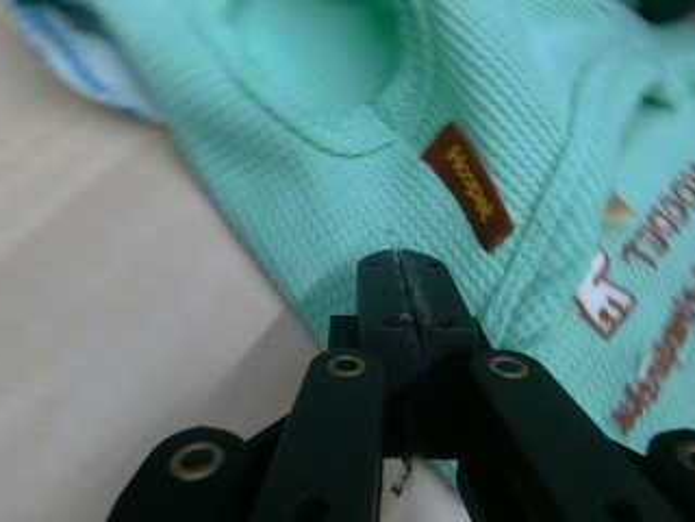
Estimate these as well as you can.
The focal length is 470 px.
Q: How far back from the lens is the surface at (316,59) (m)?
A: 0.119
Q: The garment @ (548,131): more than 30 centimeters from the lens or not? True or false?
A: false
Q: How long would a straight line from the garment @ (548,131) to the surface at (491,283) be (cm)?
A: 3.9
